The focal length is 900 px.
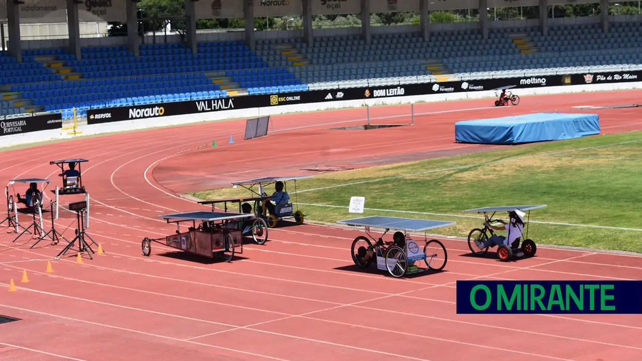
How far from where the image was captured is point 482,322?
17.2 meters

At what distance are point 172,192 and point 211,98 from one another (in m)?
31.0

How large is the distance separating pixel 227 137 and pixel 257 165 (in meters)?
13.6

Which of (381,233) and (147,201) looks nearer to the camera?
(381,233)

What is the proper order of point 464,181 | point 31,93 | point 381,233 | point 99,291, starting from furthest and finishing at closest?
1. point 31,93
2. point 464,181
3. point 381,233
4. point 99,291

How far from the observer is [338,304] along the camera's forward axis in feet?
63.2

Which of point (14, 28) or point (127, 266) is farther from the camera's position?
point (14, 28)

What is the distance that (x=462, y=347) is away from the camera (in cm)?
1577

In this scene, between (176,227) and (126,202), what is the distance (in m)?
6.24

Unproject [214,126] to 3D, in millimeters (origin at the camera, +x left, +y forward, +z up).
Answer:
(7504, 63125, 3761)

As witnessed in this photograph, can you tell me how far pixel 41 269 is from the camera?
2417cm

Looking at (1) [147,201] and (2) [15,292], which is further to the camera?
(1) [147,201]

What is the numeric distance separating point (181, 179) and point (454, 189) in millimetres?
13355

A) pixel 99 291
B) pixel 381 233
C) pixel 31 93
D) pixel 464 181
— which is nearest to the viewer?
pixel 99 291

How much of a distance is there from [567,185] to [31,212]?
66.6 ft

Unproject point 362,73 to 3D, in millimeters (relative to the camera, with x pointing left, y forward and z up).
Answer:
(-3644, 79625, 9512)

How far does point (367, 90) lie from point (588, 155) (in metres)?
36.7

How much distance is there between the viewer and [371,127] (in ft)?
193

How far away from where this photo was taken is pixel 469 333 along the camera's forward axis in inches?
652

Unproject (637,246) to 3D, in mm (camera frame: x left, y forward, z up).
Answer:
(-8146, 23141, -1699)

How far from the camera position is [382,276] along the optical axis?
72.1ft

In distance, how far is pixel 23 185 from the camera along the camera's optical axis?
4019 centimetres

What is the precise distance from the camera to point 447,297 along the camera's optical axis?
19406 mm
